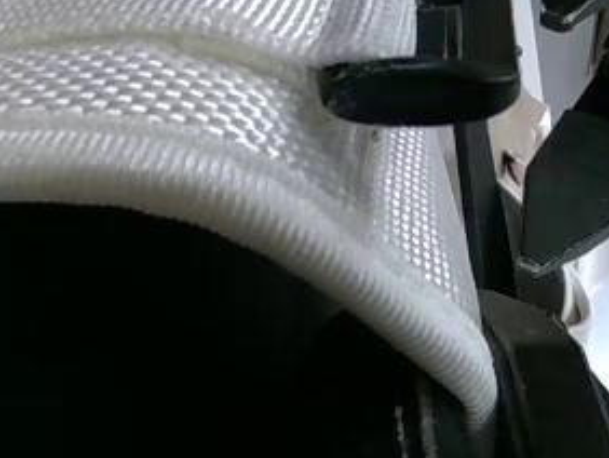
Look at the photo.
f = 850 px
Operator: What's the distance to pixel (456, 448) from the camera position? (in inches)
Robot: I'd say 2.4 in.
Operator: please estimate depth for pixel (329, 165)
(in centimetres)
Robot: Roughly 6.5 cm from the viewpoint.
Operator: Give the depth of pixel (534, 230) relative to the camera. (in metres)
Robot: Looks like 0.194 m.
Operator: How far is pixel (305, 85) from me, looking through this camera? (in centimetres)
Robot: Looks like 6.7 cm.
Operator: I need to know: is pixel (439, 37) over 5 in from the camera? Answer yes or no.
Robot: no
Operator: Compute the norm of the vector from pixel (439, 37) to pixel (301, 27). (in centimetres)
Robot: It's about 1.2 cm.
